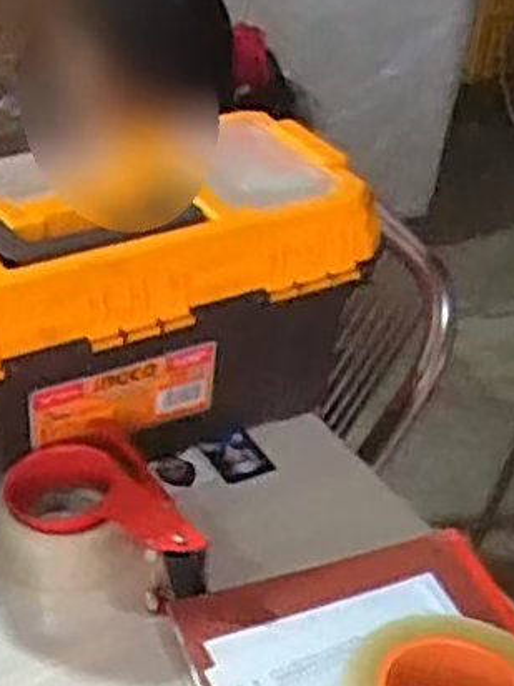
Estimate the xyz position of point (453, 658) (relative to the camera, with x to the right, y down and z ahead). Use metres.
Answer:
(0.113, 0.181, 0.589)

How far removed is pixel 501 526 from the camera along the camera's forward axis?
206.8cm

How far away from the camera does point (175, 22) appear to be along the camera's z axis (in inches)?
40.19

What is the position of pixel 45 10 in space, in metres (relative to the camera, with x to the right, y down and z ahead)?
(-0.201, -0.310, 1.011)

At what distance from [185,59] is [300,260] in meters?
0.36

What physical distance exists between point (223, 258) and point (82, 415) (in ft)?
0.50

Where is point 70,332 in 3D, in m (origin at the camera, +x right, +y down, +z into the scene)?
(-0.124, -0.007, 0.685)

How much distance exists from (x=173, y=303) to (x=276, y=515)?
18.7 centimetres

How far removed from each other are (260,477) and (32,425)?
18.9 centimetres

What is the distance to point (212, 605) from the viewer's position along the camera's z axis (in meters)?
0.67

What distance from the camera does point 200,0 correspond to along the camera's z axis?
1059mm

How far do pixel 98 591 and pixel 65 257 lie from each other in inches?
9.05

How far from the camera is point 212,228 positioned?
0.73m

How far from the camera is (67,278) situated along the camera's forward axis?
673 mm

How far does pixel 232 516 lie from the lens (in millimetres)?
779

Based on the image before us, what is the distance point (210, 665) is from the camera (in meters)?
0.63

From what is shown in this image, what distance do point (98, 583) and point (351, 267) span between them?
0.30 m

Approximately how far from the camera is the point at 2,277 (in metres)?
0.66
